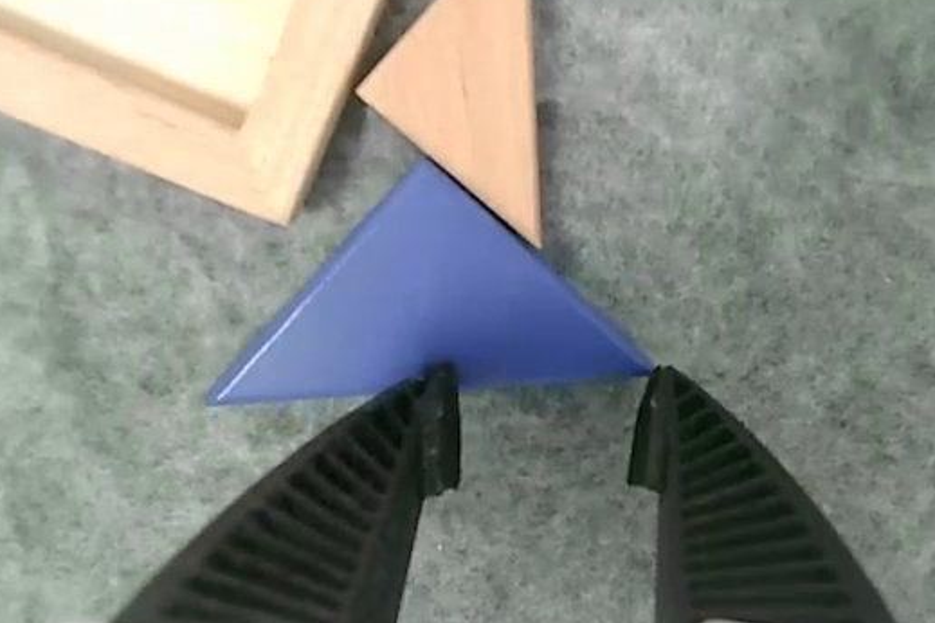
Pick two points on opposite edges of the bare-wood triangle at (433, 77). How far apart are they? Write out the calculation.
Physical span ≈ 2.3 cm
Endpoints: (364, 80), (533, 73)
Apparent span = √((533 − 364)² + (80 − 73)²) = 169 px
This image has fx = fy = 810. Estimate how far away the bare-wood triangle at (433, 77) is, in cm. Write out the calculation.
Distance = focal length × physical span ÷ apparent span = 810 × 2.3 ÷ 169 = 11.0 cm
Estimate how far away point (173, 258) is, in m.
0.120
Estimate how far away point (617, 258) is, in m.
0.128
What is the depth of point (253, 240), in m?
0.121
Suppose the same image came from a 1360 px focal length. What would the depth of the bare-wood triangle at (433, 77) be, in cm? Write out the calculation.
Distance = focal length × physical span ÷ apparent span = 1360 × 2.3 ÷ 169 = 18.5 cm
